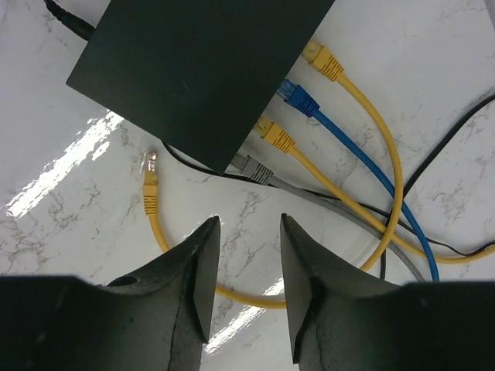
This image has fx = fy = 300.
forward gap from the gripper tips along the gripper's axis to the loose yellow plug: 4.9 centimetres
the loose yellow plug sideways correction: 6.6 centimetres to the left
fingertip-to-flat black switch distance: 8.8 centimetres
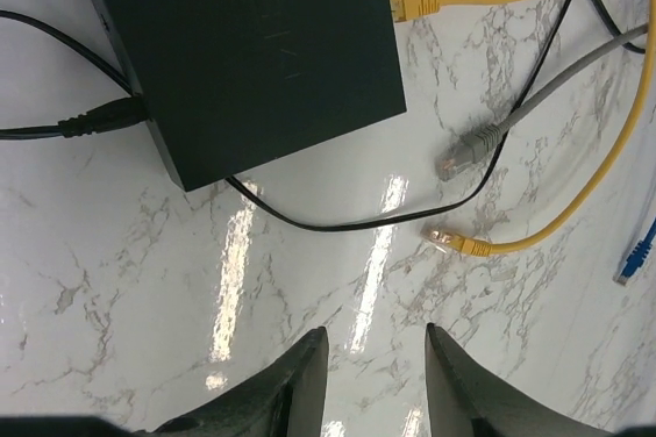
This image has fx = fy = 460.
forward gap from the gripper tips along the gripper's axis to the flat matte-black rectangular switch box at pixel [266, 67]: 7.8 centimetres
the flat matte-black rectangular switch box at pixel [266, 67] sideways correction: 3.8 centimetres to the left
